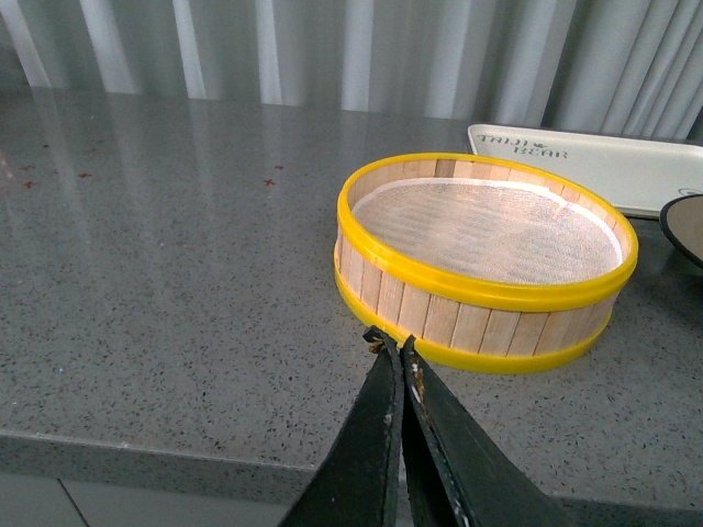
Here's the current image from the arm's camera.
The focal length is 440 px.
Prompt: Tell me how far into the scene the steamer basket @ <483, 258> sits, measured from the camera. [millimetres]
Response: 337 mm

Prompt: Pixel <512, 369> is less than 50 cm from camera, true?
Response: yes

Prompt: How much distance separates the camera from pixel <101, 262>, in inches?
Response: 13.9 in

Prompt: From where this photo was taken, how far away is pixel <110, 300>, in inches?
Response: 12.5 in

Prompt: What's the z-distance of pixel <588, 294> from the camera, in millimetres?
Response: 252 mm

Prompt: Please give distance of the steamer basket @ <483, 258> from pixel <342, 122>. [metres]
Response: 0.459 m

